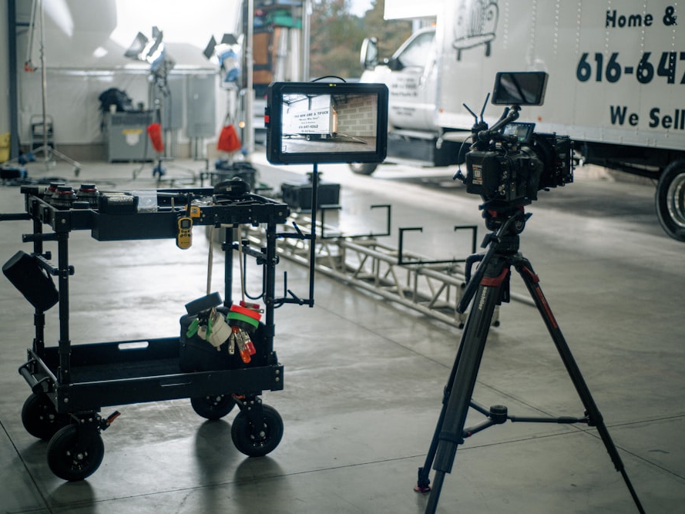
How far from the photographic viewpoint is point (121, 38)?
17.6 m

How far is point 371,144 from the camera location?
190 inches

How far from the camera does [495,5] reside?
13124mm

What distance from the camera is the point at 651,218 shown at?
12959 millimetres

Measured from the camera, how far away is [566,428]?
5134mm

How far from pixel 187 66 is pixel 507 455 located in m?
14.9

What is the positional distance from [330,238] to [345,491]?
4.73 metres

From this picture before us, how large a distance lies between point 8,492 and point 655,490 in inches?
115

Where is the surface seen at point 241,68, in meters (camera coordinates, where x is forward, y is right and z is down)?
(19.39, -2.10, -3.90)

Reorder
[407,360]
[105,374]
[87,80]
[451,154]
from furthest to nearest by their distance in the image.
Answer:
[87,80] > [451,154] > [407,360] > [105,374]

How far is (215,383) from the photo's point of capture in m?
4.45

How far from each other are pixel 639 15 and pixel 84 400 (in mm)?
8724

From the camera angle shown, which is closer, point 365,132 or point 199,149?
point 365,132

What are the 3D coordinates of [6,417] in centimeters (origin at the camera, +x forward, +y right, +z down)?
(502, -181, 86)

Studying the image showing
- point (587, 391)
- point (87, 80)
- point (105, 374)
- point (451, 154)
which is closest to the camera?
point (587, 391)

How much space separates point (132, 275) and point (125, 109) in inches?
421

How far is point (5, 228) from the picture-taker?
10944 millimetres

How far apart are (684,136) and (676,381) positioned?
17.1 ft

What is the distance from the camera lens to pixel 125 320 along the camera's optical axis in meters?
7.10

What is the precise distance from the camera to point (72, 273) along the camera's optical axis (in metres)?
4.32

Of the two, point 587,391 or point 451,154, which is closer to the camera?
point 587,391

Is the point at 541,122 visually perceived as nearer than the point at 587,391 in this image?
No

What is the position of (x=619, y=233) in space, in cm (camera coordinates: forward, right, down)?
(1171, 346, -30)
